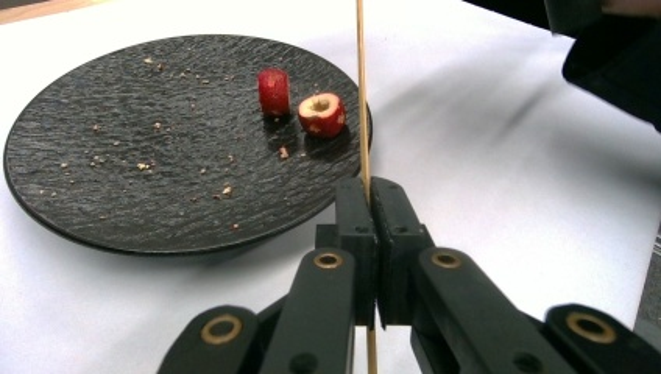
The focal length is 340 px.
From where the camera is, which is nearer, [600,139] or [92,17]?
[600,139]

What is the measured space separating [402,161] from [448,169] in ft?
0.102

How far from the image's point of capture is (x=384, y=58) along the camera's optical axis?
0.328 metres

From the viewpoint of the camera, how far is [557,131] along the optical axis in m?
0.269

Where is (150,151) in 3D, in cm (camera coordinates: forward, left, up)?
(20.3, 10.9, 2.1)

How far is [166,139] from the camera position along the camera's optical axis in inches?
8.32

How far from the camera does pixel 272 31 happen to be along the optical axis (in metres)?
0.343

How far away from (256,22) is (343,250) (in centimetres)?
34.2

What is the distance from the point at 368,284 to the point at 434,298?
20 millimetres

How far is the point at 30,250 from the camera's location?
0.165 metres

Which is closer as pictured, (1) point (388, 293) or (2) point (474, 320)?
(2) point (474, 320)

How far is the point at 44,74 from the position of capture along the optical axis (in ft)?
0.861

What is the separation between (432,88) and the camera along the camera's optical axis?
298 millimetres

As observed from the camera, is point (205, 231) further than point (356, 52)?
No

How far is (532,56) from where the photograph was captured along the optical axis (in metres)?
0.353

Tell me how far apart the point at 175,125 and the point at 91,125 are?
0.157 ft

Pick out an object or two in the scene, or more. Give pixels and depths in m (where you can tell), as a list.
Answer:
- skewer [360, 92]
- plate [139, 156]: 0.199 m

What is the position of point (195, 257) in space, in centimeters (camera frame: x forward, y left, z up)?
(17.1, 6.8, -3.6)
